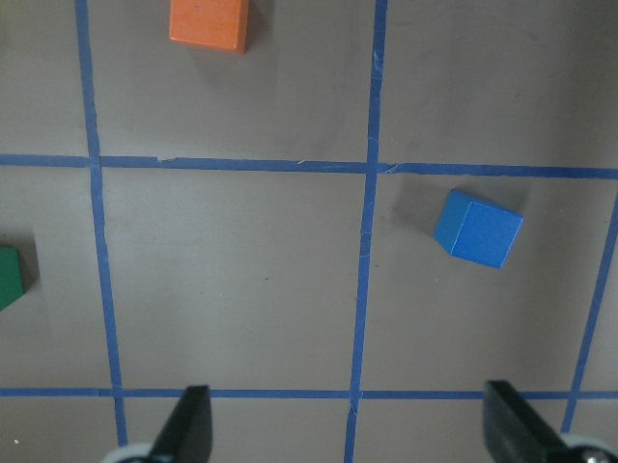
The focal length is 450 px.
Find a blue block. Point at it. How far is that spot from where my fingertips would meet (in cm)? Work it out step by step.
Where the fingertips would meet: pixel (343, 393), depth ≈ 16.0 cm
Blue block: pixel (477, 231), depth ≈ 37.0 cm
Forward = object depth - fingertip depth = 37.0 - 16.0 = 21.0 cm
Right of the fingertips ≈ 12.5 cm
Down from the fingertips ≈ -5.8 cm
Straight-line distance = √(forward² + right² + down²) = √(21.0² + 12.5² + (-5.8)²) = 25.1 cm
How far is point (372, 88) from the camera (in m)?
0.39
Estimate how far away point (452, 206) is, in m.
0.40
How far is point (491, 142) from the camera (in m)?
0.40
